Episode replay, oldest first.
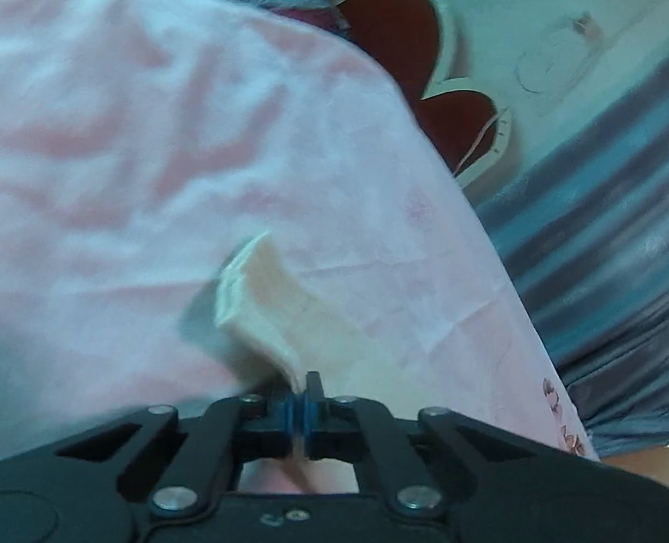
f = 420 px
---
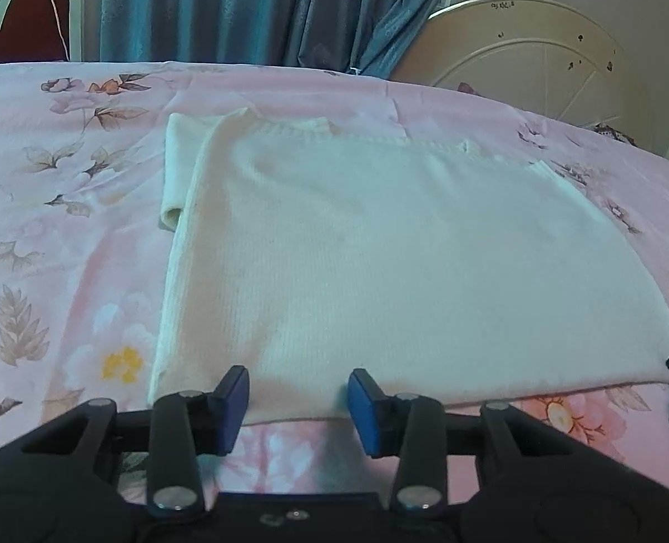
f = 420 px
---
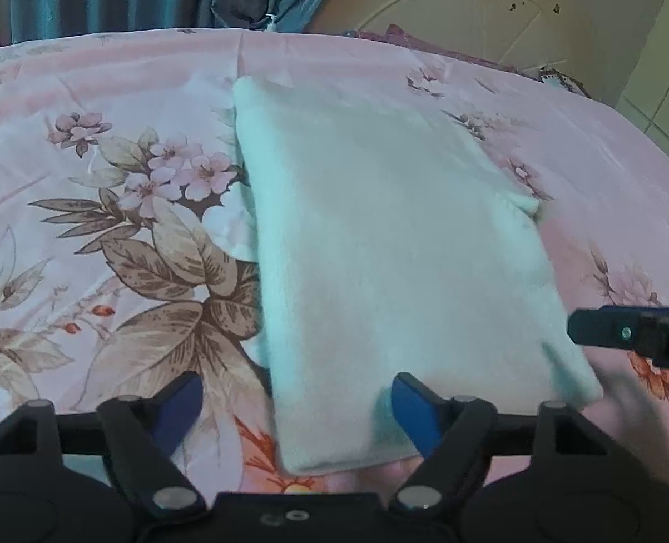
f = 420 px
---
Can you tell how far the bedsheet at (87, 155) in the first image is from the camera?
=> ~131 millimeters
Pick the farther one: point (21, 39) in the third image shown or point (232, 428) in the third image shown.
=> point (21, 39) in the third image shown
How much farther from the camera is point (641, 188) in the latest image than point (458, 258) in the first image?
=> 136 millimeters
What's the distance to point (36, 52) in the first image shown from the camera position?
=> ~128 millimeters
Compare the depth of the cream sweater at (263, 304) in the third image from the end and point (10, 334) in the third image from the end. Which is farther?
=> the cream sweater at (263, 304) in the third image from the end
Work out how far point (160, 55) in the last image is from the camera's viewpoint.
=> ~360 millimeters
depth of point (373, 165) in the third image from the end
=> ~305 millimeters
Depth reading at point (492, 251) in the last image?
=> ~239 millimeters
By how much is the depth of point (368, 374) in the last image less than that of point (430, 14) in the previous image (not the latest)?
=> 1215 millimeters
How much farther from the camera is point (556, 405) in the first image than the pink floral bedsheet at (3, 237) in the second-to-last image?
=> 181 millimeters
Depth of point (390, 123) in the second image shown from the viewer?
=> ~421 millimeters
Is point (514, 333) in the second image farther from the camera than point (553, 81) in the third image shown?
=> no
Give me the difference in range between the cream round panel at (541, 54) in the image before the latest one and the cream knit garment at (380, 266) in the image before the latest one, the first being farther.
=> ~1319 millimeters
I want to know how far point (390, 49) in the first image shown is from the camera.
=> ~1566 millimeters
